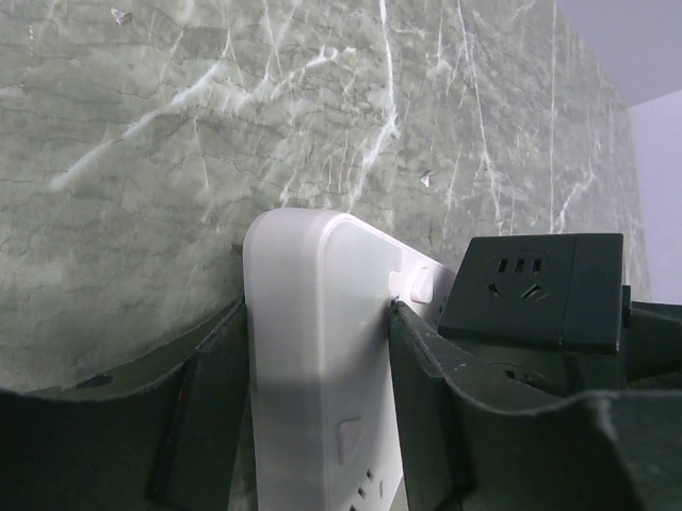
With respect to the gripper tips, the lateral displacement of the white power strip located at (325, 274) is 2 millimeters to the right.
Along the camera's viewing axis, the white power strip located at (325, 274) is 118 millimeters out.
